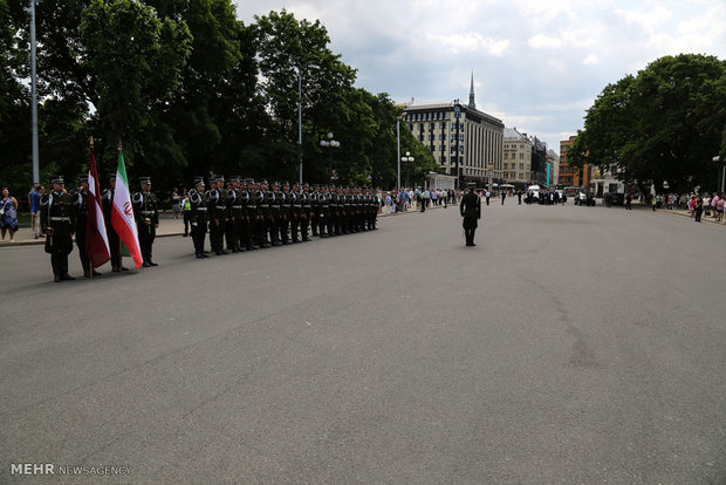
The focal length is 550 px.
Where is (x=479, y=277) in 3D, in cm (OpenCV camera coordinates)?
(230, 68, 1083)

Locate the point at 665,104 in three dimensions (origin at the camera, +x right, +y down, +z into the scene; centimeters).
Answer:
(3128, -1422, 5678)

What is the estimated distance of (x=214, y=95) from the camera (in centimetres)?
3862

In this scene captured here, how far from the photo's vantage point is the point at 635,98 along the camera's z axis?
59531 mm

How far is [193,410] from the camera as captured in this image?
162 inches

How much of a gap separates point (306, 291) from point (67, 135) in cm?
3125

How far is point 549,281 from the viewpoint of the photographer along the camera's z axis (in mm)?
10398

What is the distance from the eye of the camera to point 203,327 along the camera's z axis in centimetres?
662

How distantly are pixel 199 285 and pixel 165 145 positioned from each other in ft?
73.7

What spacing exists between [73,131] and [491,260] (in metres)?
30.9

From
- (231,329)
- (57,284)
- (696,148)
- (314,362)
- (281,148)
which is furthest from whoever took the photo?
(696,148)

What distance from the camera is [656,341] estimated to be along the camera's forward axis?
20.4 ft

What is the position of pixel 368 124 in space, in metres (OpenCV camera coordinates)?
(0.46, -10.17, 47.50)

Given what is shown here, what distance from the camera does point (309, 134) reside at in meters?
45.5

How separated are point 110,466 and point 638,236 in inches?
877

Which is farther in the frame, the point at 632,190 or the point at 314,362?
the point at 632,190

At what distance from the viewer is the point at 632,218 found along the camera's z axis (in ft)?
119

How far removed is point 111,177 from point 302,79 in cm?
3200

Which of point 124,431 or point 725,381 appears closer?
point 124,431

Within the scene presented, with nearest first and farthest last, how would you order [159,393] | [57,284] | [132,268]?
[159,393]
[57,284]
[132,268]

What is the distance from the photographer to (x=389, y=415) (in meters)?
4.05

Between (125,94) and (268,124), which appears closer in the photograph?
(125,94)

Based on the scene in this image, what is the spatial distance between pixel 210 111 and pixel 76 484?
38.6 meters
